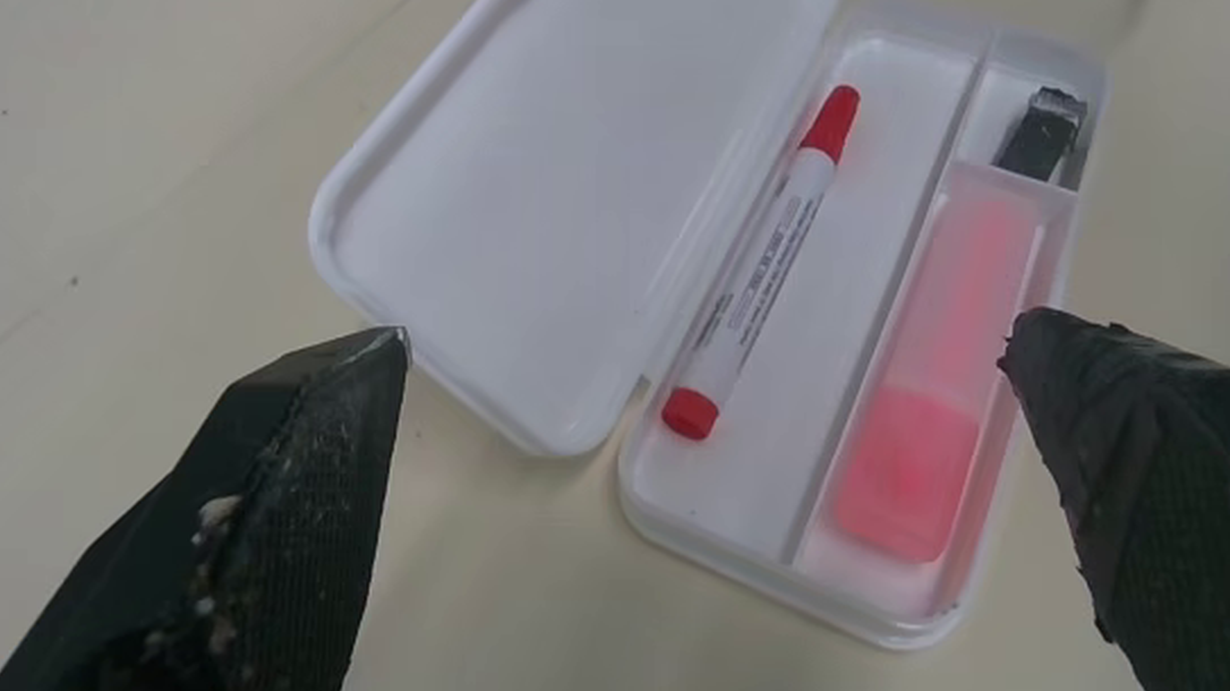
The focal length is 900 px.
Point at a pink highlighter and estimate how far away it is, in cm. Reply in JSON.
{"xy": [911, 449], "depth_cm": 20.6}
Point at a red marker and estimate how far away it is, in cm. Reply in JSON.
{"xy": [741, 309], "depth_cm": 23.4}
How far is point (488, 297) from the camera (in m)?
0.20
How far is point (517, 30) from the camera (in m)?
0.21
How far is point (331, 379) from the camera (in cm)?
8.2
